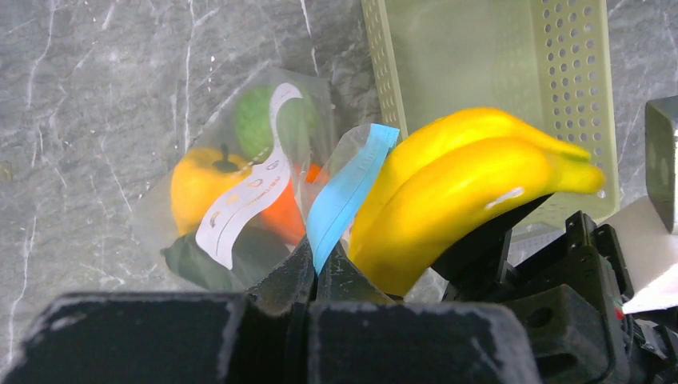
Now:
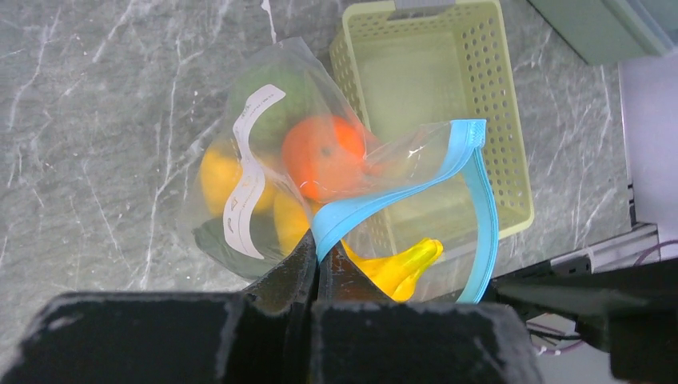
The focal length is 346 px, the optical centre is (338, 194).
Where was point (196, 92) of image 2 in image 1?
[213, 57]
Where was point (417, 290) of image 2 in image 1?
hidden
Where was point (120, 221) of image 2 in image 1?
[140, 201]
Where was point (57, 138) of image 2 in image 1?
[74, 115]
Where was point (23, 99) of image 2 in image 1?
[38, 74]
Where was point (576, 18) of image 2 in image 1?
out of view
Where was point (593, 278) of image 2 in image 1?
moved
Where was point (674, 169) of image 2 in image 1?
out of view
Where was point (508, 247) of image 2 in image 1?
hidden
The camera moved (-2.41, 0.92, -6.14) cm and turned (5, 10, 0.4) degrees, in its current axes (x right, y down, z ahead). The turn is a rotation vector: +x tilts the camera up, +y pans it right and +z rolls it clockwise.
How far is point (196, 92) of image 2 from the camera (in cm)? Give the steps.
In image 1: (213, 57)
Lens distortion: small
Corrected for the turn = (213, 57) rotated by (-5, -10, -0.4) degrees = (144, 82)
Shift in x = 144 - 196 = -52 px
Pixels from centre = 144 - 338 = -194 px
Depth = (focal length · move right - pixels from centre · move ahead) / shift = (346 · (-2.41) - (-194) · (-6.14)) / (-52) = (-833.86 - 1191.16) / (-52) = -2025.02 / (-52) = 38.9 cm
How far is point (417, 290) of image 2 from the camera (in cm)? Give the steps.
In image 1: hidden, so can't triangulate
Depth by eye ≈ 49.1 cm
